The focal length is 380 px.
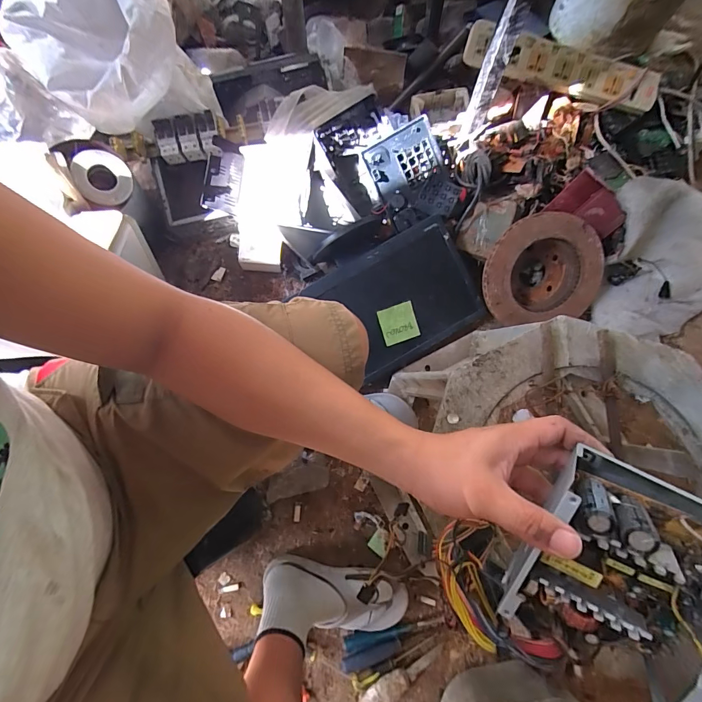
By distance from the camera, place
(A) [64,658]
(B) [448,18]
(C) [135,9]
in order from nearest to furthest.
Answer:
(A) [64,658] → (C) [135,9] → (B) [448,18]

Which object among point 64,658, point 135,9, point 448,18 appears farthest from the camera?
point 448,18

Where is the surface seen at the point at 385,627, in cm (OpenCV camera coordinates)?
(6.5, 52.5, 72.6)

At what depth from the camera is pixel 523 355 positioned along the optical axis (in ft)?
1.624

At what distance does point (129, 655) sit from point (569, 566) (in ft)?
1.350

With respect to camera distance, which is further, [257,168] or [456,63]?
[456,63]

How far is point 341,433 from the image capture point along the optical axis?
288 mm

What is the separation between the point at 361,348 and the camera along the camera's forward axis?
0.365 m

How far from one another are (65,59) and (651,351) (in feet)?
3.520

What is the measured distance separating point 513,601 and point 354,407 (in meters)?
0.169

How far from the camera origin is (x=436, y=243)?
2.615 feet

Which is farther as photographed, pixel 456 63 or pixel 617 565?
pixel 456 63

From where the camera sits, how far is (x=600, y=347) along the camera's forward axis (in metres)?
0.488

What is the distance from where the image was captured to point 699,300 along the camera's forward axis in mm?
843

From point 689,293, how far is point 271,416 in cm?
98.1

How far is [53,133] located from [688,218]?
1284mm

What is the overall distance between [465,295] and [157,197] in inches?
29.92

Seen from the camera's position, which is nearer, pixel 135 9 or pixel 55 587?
pixel 55 587

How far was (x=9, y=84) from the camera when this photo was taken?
670mm

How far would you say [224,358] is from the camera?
0.956ft

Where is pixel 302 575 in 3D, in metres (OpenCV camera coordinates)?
(-0.089, 0.414, 0.708)

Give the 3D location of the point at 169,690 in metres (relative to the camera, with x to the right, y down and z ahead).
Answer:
(-0.175, 0.328, 0.371)

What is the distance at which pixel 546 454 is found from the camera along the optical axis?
0.291 meters
